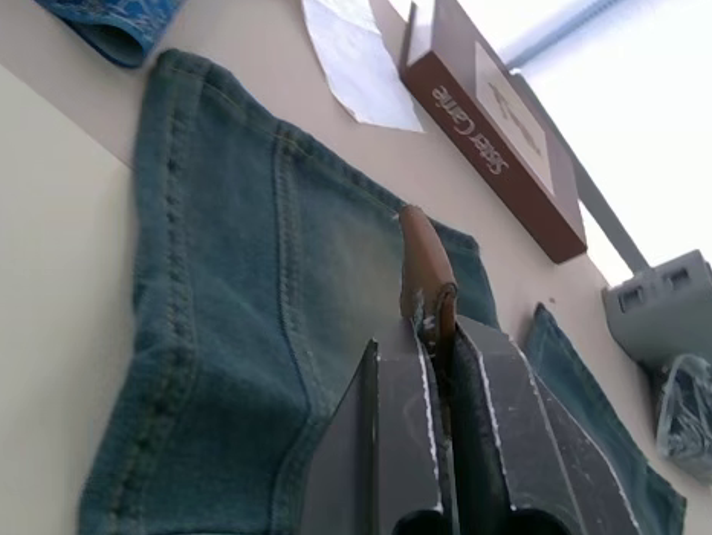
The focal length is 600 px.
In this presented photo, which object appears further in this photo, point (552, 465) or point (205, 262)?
point (205, 262)

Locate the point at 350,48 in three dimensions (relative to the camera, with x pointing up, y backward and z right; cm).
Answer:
(16.7, -46.8, -0.4)

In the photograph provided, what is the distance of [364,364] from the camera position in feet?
0.265

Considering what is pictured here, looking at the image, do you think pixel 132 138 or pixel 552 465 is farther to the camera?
pixel 132 138

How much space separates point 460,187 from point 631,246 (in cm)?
46.8

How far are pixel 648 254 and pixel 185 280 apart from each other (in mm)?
824

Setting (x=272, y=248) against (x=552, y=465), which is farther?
(x=272, y=248)

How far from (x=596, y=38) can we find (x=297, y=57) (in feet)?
1.620

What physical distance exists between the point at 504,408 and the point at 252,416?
16.1 centimetres

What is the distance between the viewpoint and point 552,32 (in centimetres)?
74.1

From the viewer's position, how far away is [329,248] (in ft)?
1.070

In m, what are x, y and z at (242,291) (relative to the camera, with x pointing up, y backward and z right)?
(-0.010, -0.256, -0.048)

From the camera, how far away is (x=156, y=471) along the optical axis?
0.619 feet

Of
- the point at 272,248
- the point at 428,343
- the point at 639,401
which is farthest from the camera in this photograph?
the point at 639,401

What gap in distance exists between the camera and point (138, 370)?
0.191 meters

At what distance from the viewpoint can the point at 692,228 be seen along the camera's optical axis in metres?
0.851

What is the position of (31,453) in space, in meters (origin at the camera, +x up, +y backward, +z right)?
(-0.055, -0.177, -0.095)

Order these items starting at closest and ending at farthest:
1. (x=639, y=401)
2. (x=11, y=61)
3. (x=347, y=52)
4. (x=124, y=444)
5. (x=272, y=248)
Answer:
(x=124, y=444) → (x=11, y=61) → (x=272, y=248) → (x=347, y=52) → (x=639, y=401)

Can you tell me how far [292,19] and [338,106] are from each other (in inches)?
2.71

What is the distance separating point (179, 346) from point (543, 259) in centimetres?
46.6

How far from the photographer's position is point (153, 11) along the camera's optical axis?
27.2 cm

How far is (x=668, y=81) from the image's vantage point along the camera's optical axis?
75.4 centimetres

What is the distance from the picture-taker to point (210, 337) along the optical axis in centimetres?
21.8
